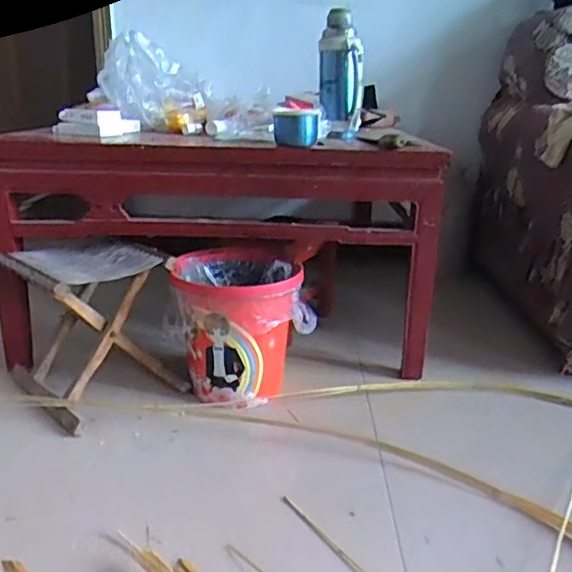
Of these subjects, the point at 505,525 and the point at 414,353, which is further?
the point at 414,353

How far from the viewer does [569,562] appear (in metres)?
0.827

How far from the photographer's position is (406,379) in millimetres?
1320

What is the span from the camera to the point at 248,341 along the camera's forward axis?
116.1 centimetres

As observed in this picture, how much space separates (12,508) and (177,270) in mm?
530

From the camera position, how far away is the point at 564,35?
63.74 inches

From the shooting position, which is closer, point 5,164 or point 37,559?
point 37,559

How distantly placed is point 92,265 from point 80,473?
454mm

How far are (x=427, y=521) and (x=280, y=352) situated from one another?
47.2 centimetres

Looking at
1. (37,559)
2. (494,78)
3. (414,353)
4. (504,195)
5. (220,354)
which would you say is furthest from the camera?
(494,78)

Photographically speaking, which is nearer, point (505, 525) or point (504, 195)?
point (505, 525)

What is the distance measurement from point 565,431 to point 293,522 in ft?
2.283

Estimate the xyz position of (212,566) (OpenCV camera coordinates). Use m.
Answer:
(-0.101, 0.384, 0.808)

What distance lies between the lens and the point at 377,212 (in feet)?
6.955

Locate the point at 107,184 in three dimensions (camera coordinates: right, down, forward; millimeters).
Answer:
(-388, -221, 1279)

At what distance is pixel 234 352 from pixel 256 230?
0.996 ft

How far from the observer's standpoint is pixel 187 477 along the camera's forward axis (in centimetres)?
95.8

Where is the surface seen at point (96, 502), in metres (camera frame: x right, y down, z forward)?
(-0.292, 0.334, 0.908)

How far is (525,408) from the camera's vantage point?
1.288 metres

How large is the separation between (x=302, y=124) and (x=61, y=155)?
53.0 centimetres

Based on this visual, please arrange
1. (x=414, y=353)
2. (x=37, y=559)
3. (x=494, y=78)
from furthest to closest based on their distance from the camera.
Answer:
(x=494, y=78) > (x=414, y=353) > (x=37, y=559)

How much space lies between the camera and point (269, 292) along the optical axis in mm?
1126

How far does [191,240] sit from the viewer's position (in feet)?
4.493
